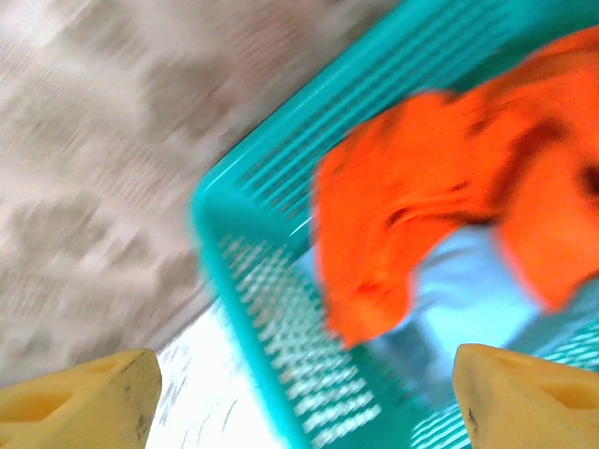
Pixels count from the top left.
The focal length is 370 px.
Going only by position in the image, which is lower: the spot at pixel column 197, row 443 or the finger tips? the spot at pixel column 197, row 443
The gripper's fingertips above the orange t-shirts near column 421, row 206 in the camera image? no
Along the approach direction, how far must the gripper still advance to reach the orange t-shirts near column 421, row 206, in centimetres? roughly 16.6 cm
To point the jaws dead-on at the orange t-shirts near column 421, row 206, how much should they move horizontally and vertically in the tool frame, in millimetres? right: 83 mm, then down: 25 mm
